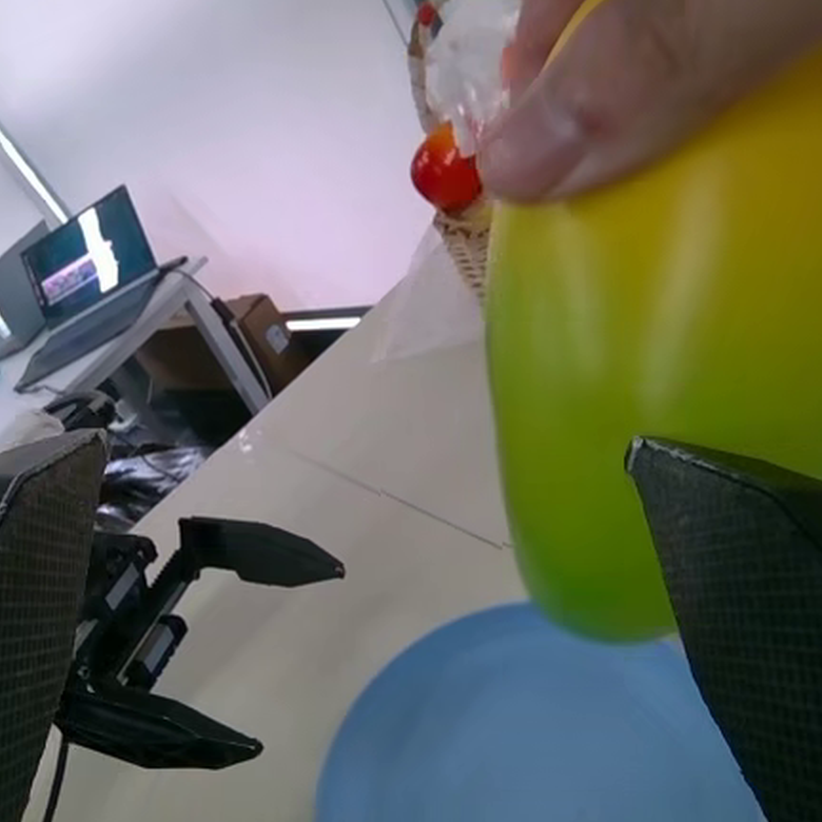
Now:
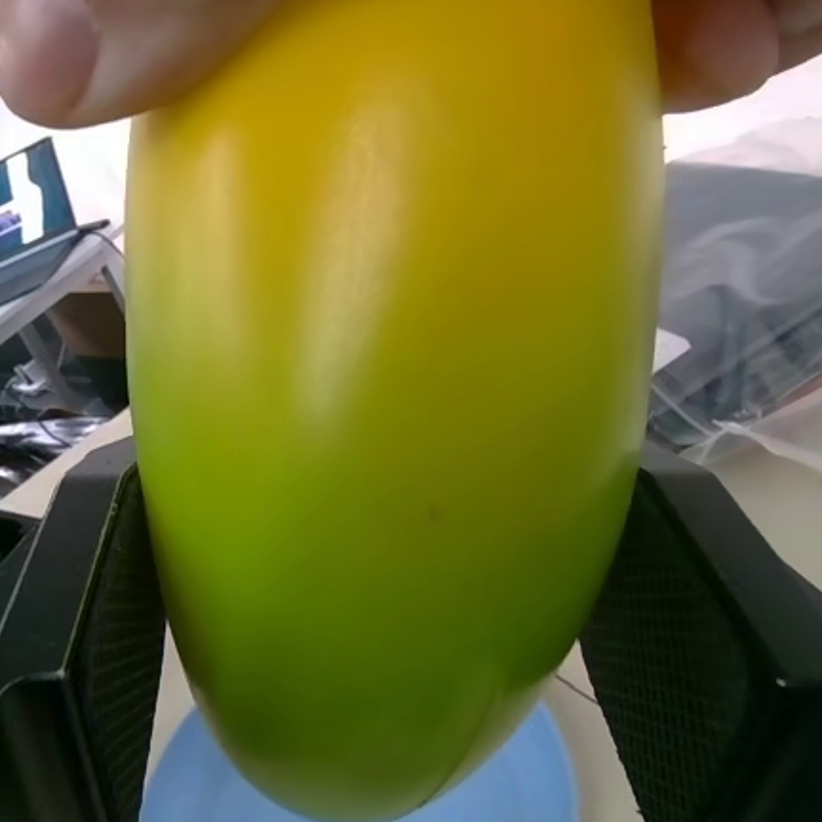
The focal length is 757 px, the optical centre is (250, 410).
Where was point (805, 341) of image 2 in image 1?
out of view
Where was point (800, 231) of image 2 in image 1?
out of view
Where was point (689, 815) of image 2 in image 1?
on the gripper
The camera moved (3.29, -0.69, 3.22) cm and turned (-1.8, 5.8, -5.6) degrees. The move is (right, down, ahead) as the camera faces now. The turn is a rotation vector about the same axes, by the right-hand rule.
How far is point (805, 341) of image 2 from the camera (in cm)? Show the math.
Match in image 1: out of view, so can't triangulate
Depth by eye ≈ 38.0 cm
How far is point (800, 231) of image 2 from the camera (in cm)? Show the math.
Match in image 1: out of view, so can't triangulate
Depth by eye ≈ 42.0 cm
